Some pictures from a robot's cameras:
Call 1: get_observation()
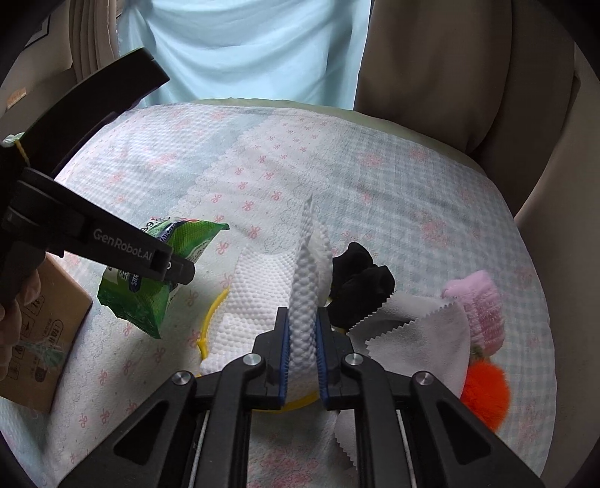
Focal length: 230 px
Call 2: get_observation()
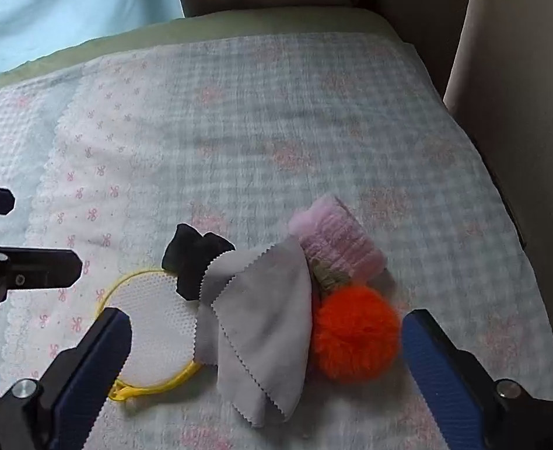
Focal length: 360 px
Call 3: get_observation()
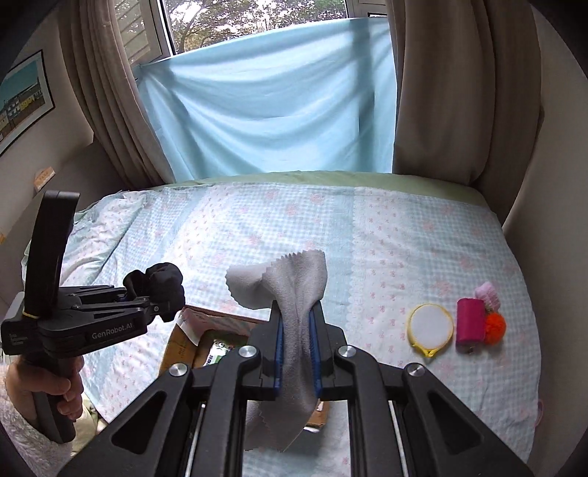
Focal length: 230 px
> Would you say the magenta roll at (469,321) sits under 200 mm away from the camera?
no
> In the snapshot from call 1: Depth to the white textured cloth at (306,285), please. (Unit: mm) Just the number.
112
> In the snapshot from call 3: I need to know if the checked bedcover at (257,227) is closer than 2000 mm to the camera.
yes
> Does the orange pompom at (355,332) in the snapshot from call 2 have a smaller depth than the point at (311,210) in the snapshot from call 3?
yes
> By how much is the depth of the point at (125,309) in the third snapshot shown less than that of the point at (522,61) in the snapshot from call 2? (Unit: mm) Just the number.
291
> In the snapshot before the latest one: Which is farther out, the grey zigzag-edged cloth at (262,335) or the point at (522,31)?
point at (522,31)
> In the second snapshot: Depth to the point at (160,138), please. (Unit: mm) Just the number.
409
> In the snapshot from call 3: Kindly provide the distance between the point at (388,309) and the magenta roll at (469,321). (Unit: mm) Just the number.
193
